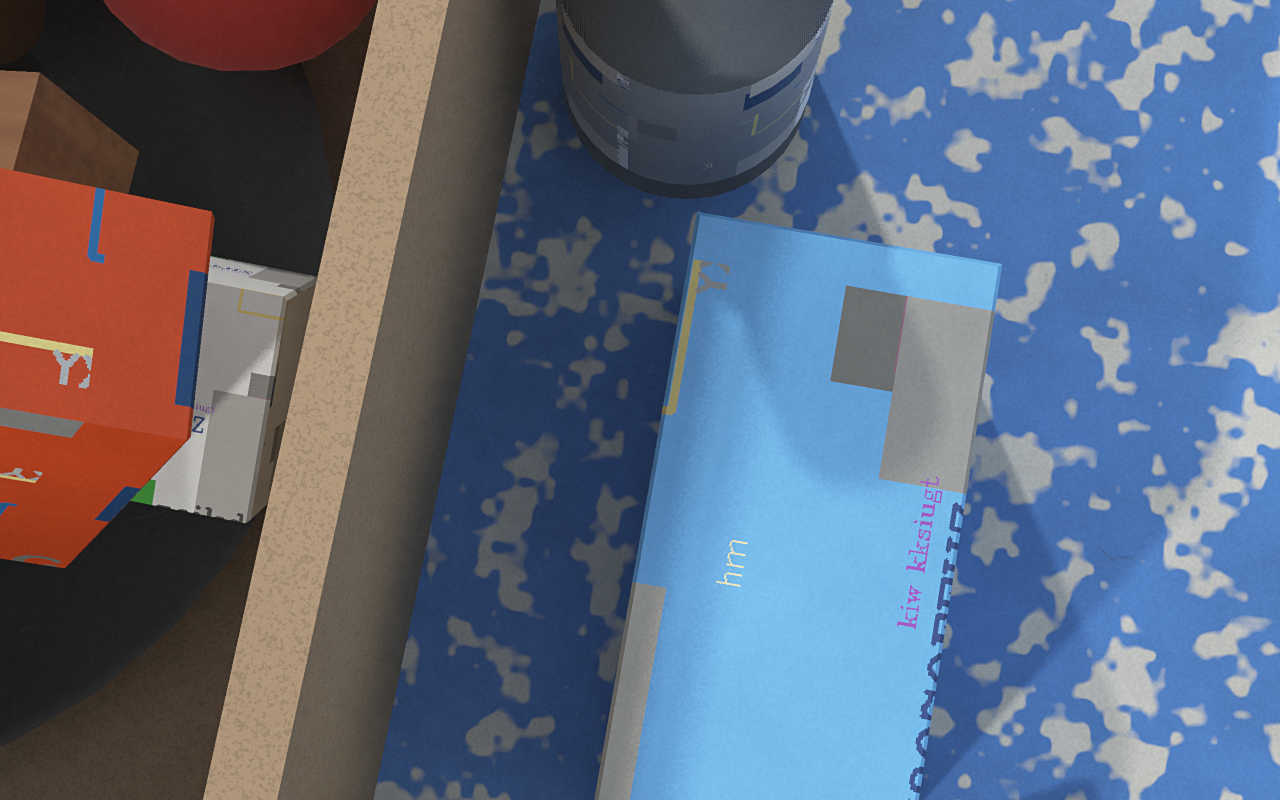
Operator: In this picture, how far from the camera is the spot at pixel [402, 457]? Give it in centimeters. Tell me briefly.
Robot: It's about 52.5 cm away.
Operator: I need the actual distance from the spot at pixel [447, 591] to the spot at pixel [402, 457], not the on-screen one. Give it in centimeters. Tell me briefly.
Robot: It comes to 9.2 cm.
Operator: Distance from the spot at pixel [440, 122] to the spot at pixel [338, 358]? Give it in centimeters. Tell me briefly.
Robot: 5.5 cm or so.
